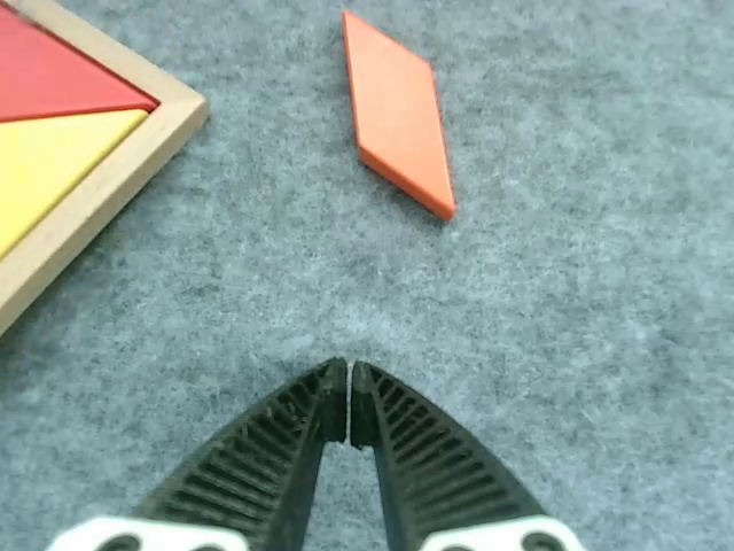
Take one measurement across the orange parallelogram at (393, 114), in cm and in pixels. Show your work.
Actual size ≈ 2.6 cm
Edges: (353, 122), (438, 107)
Size in pixels = √((438 − 353)² + (122 − 107)²) = 86 px
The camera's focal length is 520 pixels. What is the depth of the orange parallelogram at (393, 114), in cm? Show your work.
Distance = focal length × actual size / size in pixels = 520 × 2.6 / 86 = 15.7 cm
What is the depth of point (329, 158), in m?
0.161
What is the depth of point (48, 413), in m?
0.143
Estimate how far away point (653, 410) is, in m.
0.139
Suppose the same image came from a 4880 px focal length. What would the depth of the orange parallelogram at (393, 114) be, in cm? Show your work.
Distance = focal length × actual size / size in pixels = 4880 × 2.6 / 86 = 147.5 cm
